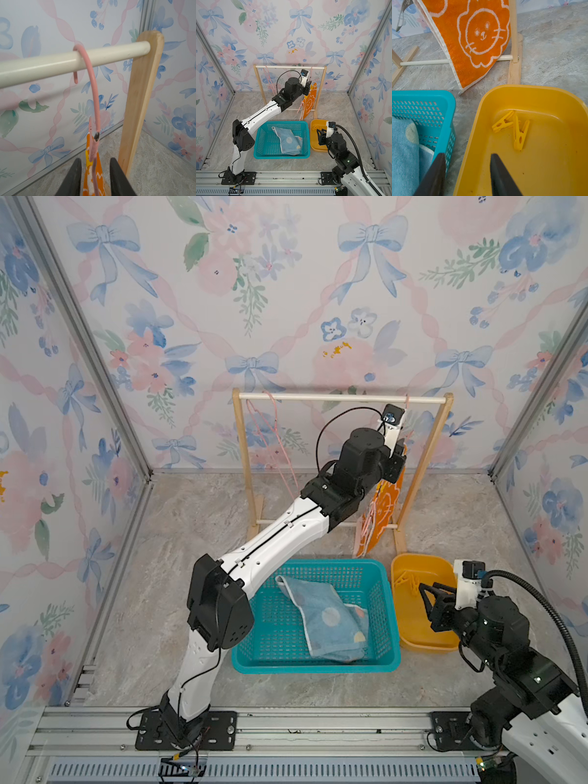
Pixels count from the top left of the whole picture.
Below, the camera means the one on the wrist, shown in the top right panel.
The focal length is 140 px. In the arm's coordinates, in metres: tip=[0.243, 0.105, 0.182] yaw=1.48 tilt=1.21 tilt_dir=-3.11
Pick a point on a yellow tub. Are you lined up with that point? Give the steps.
Yellow tub: pixel (537, 89)
Spot straight below the gripper: (503, 190)
Error right in the image ~ 0.086 m
Error up in the image ~ 0.126 m
Image right, in the arm's axes = (cos(yaw), sin(yaw)) = (cos(1.48), sin(1.48)) = (0.091, 0.996)
Image up, in the arm's axes = (-sin(yaw), cos(yaw)) = (-0.996, 0.091)
Move = error right * image right + error up * image up = 0.086 * (0.091, 0.996) + 0.126 * (-0.996, 0.091) = (-0.118, 0.097) m
Target = tip + move = (0.243, 0.105) + (-0.118, 0.097) = (0.125, 0.202) m
Length of the move = sqrt((-0.118)**2 + 0.097**2) = 0.153 m
Lined up (within 0.02 m)? 0.153 >= 0.02, so no
